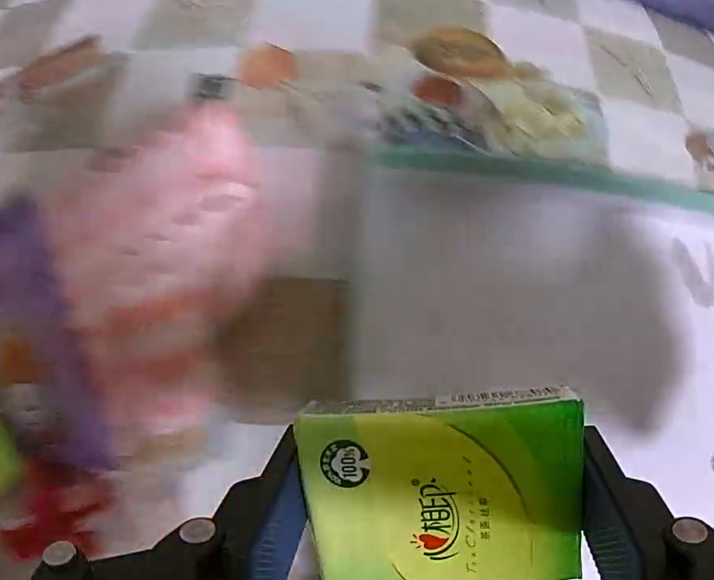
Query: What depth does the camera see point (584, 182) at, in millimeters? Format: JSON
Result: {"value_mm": 203}
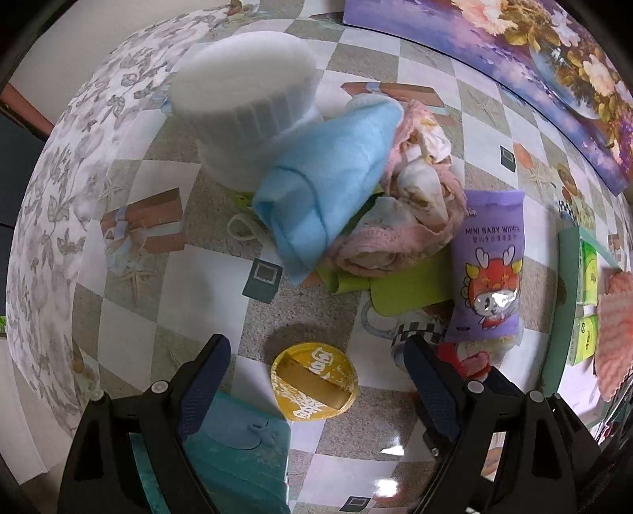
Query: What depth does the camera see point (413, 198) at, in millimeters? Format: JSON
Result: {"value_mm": 91}
